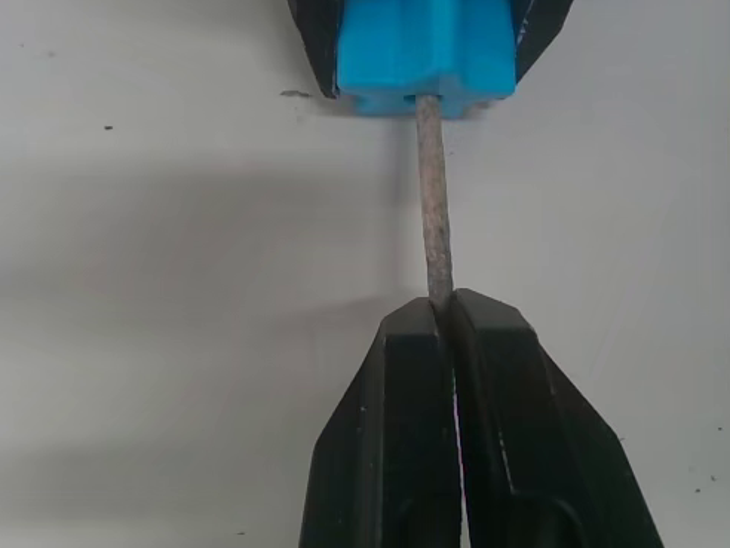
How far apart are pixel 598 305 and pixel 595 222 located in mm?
18

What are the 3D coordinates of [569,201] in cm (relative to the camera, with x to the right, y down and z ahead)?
(4.3, -1.5, 12.0)

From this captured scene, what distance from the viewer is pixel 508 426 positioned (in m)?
0.063

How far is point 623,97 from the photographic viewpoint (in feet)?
0.405

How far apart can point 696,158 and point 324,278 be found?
0.286 ft

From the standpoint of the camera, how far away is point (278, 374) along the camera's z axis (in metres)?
0.110

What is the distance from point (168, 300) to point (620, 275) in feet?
0.300

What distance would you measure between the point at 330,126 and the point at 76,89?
0.151 feet

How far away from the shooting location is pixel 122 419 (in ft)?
0.346

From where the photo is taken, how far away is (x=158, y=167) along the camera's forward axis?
10.8 centimetres

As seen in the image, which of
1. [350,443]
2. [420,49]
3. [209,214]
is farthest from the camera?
[209,214]

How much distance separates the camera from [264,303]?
0.359 ft

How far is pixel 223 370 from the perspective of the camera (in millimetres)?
108

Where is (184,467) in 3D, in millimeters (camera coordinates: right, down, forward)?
(-32, 35, 107)

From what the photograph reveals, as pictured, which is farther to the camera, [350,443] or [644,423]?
[644,423]

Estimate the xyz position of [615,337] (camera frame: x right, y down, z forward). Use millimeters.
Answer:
(53, 14, 121)

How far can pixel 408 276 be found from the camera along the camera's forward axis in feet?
0.375

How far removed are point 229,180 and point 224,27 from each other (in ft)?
0.096

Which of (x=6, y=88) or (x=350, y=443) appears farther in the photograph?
(x=6, y=88)

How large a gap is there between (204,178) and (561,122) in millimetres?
74

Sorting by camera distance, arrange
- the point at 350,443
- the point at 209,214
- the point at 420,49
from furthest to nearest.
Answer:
the point at 209,214 > the point at 420,49 > the point at 350,443

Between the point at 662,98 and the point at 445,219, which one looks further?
the point at 662,98

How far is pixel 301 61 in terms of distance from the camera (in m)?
0.112
